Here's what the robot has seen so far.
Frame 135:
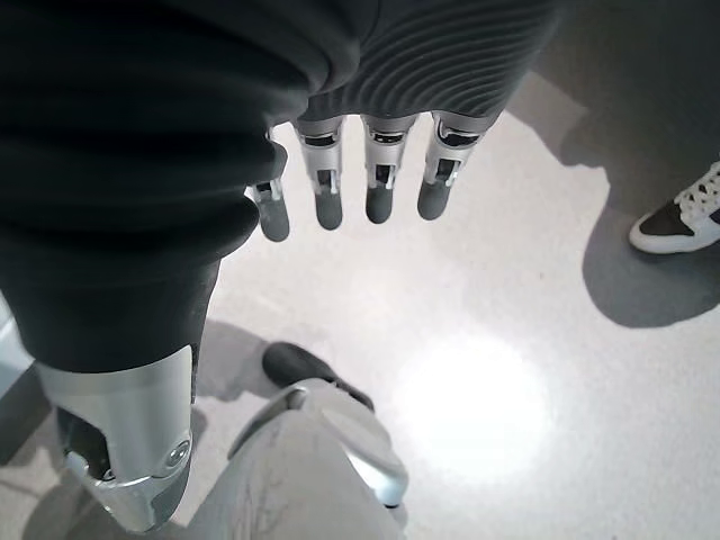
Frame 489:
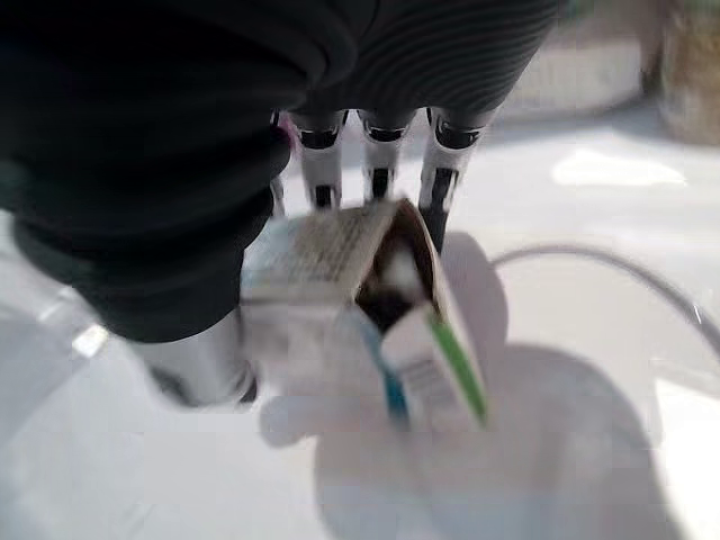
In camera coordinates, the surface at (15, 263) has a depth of 10.2 inches.
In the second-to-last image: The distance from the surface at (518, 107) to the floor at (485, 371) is 19.1 inches.
